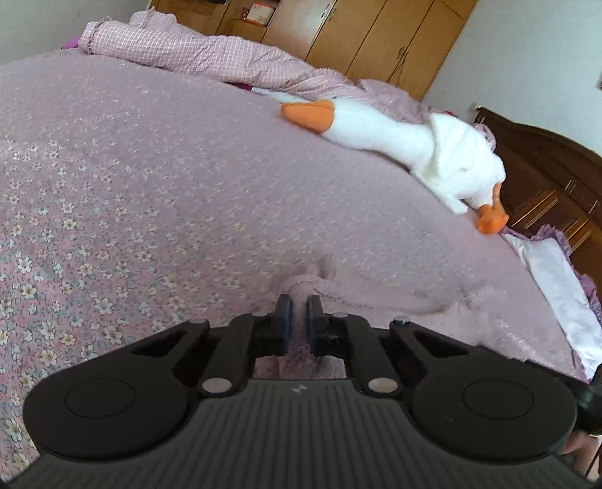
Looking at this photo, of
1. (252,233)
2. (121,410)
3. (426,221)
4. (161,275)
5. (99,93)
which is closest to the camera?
(121,410)

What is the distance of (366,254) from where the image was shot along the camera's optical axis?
0.326 m

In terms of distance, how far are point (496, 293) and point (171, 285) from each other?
0.532 meters

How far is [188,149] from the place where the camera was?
332mm

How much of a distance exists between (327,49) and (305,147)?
223.5cm

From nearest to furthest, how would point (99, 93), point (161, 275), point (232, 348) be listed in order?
point (232, 348) < point (161, 275) < point (99, 93)

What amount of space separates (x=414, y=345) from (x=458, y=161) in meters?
0.850

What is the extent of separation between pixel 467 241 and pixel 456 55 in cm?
254.6

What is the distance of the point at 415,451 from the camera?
0.039 metres

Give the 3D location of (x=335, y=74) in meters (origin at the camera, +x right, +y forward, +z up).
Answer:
(0.116, 0.849, 0.560)

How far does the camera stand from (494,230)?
714mm

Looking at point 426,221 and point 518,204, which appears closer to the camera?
point 426,221

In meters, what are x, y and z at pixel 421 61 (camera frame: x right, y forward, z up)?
(1.194, 2.201, 1.748)

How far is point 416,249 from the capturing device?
399mm

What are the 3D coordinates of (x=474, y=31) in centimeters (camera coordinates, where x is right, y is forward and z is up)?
(167.7, 177.0, 199.7)

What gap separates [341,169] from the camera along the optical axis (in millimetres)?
524

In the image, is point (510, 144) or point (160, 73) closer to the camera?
point (160, 73)

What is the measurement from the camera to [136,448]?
3.6 centimetres

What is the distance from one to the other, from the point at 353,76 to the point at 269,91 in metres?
1.955

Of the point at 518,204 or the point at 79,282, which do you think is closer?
the point at 79,282

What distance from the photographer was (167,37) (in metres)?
0.568

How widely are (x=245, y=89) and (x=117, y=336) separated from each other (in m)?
0.835

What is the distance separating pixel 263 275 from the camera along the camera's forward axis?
227mm
